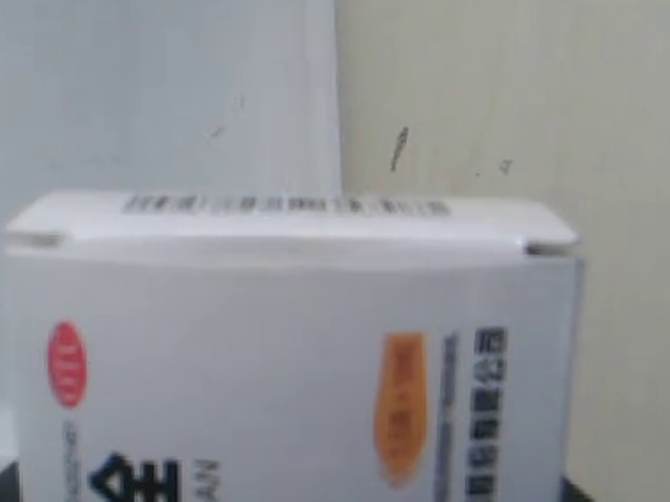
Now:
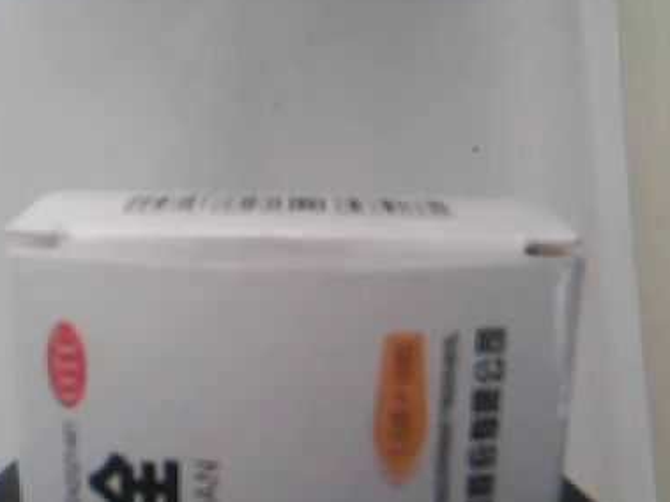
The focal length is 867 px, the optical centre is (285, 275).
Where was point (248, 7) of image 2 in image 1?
out of view
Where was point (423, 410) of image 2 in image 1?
moved
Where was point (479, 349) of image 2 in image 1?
moved
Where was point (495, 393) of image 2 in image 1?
moved
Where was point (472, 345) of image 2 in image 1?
moved
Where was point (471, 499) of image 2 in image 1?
moved
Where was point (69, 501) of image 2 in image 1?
moved
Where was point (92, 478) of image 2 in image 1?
moved
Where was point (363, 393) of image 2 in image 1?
moved
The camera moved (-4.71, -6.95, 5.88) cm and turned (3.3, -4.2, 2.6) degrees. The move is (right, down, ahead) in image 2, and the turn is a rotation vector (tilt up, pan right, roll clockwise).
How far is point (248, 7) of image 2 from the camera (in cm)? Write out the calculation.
Same point in image 1: out of view, so can't triangulate
Estimated depth: about 20.6 cm
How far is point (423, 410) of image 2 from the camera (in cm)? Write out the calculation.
Same point in image 1: it moved, so can't triangulate
Estimated depth: about 9.2 cm
